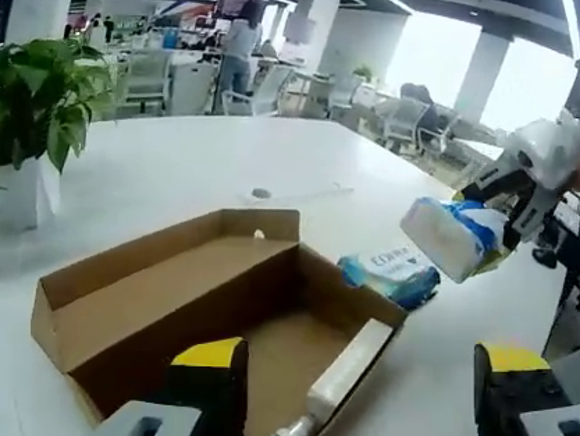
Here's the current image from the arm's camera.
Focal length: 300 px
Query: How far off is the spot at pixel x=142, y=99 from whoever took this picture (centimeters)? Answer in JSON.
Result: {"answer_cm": 265.2}
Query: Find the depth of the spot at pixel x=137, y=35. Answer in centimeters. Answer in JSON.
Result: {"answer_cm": 421.2}
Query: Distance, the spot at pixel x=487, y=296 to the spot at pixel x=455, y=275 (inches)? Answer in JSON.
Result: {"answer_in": 11.9}
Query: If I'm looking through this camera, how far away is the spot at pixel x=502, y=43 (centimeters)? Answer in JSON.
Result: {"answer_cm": 351.5}
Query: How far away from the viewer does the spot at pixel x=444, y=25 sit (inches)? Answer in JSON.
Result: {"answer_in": 166.4}
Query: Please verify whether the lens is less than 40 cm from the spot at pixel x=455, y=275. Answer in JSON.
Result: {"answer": true}
